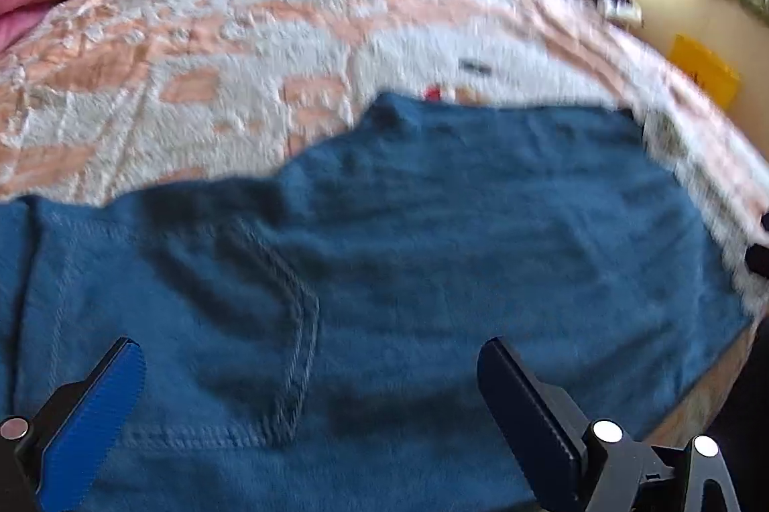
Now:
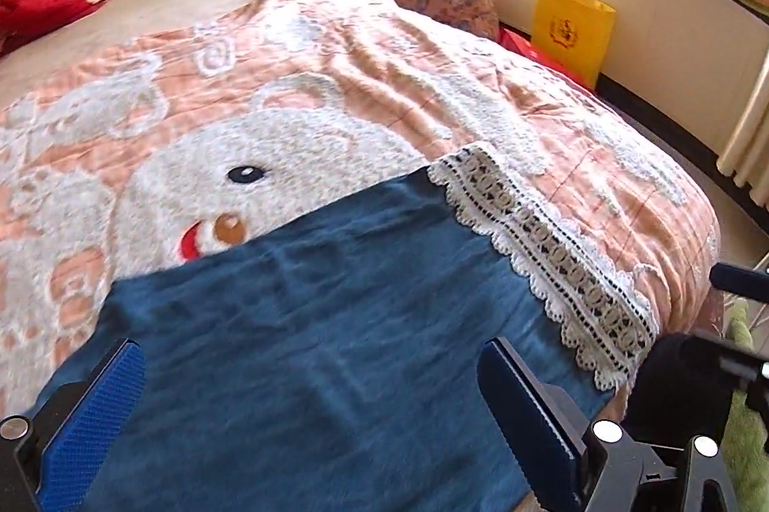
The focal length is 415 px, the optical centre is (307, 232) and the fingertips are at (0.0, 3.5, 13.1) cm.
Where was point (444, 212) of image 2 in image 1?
[638, 141]
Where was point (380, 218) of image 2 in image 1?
[600, 126]
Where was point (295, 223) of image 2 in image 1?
[538, 106]
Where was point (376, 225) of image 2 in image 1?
[598, 130]
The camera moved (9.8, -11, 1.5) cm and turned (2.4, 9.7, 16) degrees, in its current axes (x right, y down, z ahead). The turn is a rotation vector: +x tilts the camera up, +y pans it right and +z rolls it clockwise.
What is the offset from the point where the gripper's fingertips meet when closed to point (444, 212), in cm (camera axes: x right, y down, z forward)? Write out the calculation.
Same point in image 1: (638, 141)
Lens distortion: too large to triangulate
Depth: about 26.9 cm
Right of the camera: about 9.2 cm
Down from the camera: about -1.4 cm
From the fingertips = (right, down, depth) - fingertips = (9.2, -1.4, 26.9) - (0.0, 3.5, 13.1) = (9.2, -4.9, 13.8) cm
Would closing now pinch that exact spot? no
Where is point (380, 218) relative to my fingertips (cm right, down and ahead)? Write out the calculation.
Same point in image 1: (600, 126)
Lens distortion: too large to triangulate
Depth: about 26.4 cm
Right of the camera = (x - centre x) * depth / focal length = (380 - 307) * 26.4 / 415 = 4.6 cm
Down from the camera = (y - centre y) * depth / focal length = (218 - 232) * 26.4 / 415 = -0.9 cm
From the fingertips = (right, down, depth) - fingertips = (4.6, -0.9, 26.4) - (0.0, 3.5, 13.1) = (4.6, -4.4, 13.3) cm
Would closing now pinch that exact spot? no
